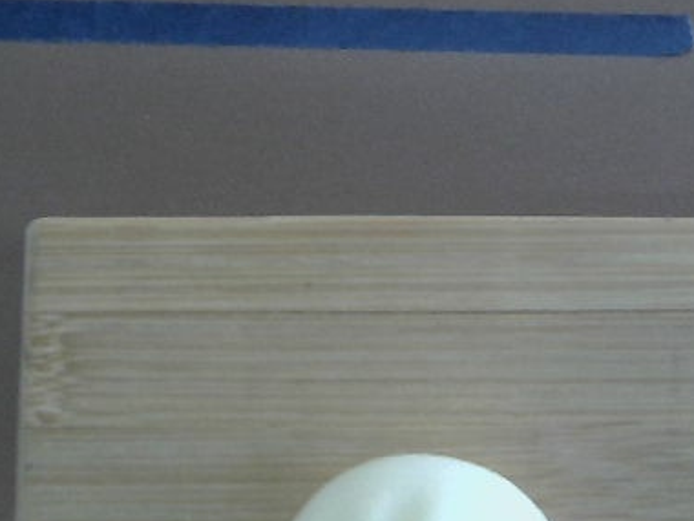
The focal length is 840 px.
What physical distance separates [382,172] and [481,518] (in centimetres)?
7.9

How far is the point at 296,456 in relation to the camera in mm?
175

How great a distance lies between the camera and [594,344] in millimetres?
178

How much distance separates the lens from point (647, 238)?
17.9cm

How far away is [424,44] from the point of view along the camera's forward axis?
19.4 cm

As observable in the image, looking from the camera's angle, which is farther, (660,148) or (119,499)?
(660,148)

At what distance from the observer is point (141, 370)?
175 mm

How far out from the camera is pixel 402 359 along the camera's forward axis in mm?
176

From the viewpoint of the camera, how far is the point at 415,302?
17.7 centimetres

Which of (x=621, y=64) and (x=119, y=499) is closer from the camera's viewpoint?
(x=119, y=499)

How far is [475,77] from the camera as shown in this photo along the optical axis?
7.65 inches

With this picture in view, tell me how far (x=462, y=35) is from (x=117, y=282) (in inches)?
3.76

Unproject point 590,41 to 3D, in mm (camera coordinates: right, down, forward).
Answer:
(58, -52, 195)

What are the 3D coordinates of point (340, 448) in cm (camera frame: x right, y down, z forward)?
(-0.1, 3.8, 17.6)

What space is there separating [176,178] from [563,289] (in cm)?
8.9

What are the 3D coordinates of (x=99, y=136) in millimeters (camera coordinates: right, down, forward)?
(-56, -28, 192)

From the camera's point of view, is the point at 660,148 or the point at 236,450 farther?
the point at 660,148

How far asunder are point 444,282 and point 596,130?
0.054m

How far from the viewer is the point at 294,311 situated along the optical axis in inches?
6.94

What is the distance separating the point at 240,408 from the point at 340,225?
0.043m

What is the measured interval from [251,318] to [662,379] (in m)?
0.087
